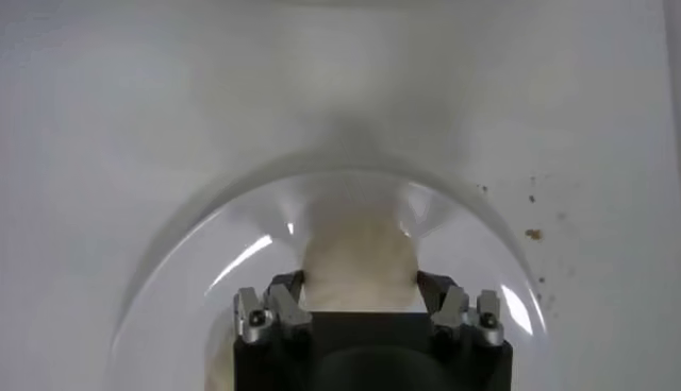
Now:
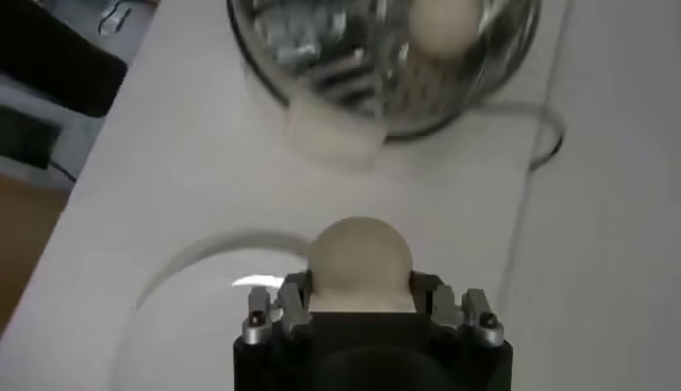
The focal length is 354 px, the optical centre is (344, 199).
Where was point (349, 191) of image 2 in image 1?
[391, 39]
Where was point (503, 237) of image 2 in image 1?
[656, 28]
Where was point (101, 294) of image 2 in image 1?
[60, 342]
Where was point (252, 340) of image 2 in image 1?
on the gripper
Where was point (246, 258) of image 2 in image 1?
[268, 198]
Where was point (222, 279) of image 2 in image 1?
[244, 248]
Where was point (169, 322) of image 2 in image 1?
[187, 345]
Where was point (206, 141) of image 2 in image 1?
[128, 37]
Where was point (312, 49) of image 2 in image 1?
out of view
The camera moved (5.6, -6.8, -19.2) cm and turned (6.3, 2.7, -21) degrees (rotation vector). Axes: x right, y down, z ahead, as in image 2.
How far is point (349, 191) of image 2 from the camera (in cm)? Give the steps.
Same point in image 1: (391, 39)
Lens distortion: small
Without the rotation = (391, 39) rotated by (-6.3, -2.7, 21) degrees = (418, 107)
Parallax in y = 107 - 191 = -84 px
Pixels from centre = 107 - 199 = -92 px
Depth = (focal length * move down - pixels from centre * move ahead) / parallax = (354 * (-6.8) - (-92) * (-19.2)) / (-84) = (-2407.2 - 1766.4) / (-84) = -4173.6 / (-84) = 49.7 cm
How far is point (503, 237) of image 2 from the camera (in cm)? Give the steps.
Same point in image 1: (656, 28)
Lens distortion: small
Without the rotation = (656, 28) rotated by (-6.3, -2.7, 21) degrees = (650, 188)
Parallax in x = 650 - 503 = 147 px
Pixels from centre = 650 - 344 = 306 px
Depth = (focal length * move right - pixels from centre * move ahead) / parallax = (354 * 5.6 - 306 * (-19.2)) / 147 = (1982.4 - (-5875.2)) / 147 = 7857.6 / 147 = 53.5 cm
